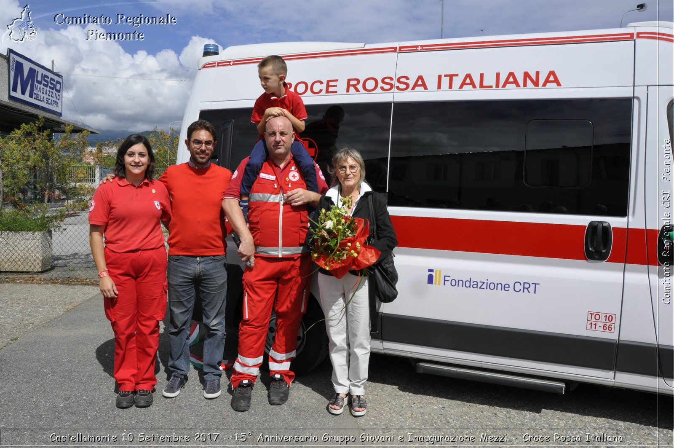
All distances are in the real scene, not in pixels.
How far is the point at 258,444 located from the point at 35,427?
4.93ft

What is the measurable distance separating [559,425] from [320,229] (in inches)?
85.9

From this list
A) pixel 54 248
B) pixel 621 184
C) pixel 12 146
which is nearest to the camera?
pixel 621 184

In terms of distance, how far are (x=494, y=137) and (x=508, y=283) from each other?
3.34 ft

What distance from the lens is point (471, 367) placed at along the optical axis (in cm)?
340

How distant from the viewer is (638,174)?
9.68ft

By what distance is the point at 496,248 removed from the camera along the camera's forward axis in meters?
3.22

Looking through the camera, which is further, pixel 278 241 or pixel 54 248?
pixel 54 248

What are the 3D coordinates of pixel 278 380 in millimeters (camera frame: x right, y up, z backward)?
(-452, -1205, -3564)

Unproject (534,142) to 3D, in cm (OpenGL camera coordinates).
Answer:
(135, 56, -317)

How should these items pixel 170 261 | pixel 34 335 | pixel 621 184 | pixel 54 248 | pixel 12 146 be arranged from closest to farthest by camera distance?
pixel 621 184 < pixel 170 261 < pixel 34 335 < pixel 12 146 < pixel 54 248

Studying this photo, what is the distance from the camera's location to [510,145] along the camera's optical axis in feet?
10.6

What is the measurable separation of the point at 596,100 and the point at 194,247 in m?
2.96

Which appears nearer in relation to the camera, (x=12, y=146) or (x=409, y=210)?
(x=409, y=210)

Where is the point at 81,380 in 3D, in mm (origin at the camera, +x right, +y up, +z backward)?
(-2102, -1289, -3814)

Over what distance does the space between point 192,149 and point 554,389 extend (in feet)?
10.1

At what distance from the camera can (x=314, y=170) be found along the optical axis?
11.4 ft

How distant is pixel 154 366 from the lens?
140 inches

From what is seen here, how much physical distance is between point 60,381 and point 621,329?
4226 mm

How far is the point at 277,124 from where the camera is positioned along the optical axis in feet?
10.7

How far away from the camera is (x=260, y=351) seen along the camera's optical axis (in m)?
3.51

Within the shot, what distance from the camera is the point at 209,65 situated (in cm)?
425
